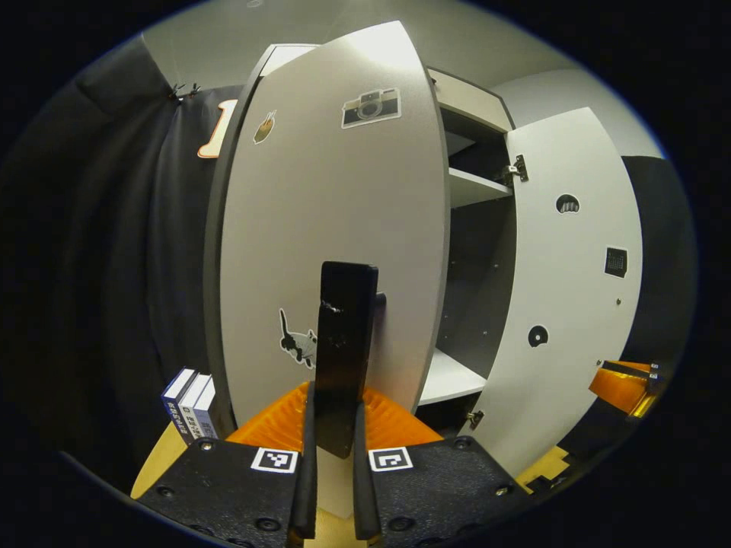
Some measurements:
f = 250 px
<question>Need the farther of point [317, 113] and point [466, 340] from the camera.</question>
<answer>point [466, 340]</answer>
<question>Can you tell how far point [359, 167] is from the camera (mm)?</question>
<answer>135</answer>
<question>As seen in the photo, which lies farther from the camera: point [499, 195] or point [316, 103]?</question>
<answer>point [499, 195]</answer>
<question>I wonder if point [152, 282] is further away from the camera than point [330, 190]. Return a boolean.</question>
<answer>true</answer>
<question>In three-dimensional space, how far apart are point [359, 167] and point [317, 113] (mm)?</question>
<answer>73</answer>
<question>Point [466, 340] and point [330, 190]: distance (mm)?</question>
<answer>502</answer>
